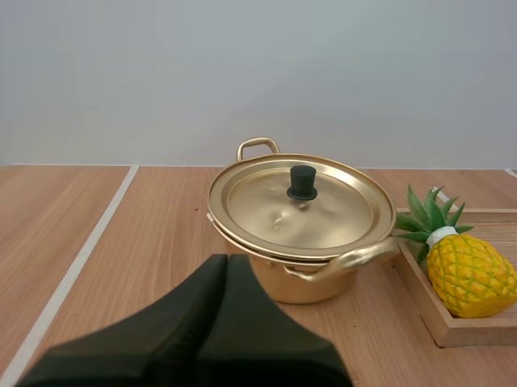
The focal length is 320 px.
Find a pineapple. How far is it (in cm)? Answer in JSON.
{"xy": [472, 278], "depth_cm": 23.4}
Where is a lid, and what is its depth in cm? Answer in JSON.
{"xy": [300, 207], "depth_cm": 27.3}
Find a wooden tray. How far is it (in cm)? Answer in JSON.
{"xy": [496, 225], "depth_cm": 37.6}
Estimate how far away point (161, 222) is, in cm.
37.2
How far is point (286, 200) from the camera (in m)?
0.28
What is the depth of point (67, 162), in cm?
47.9
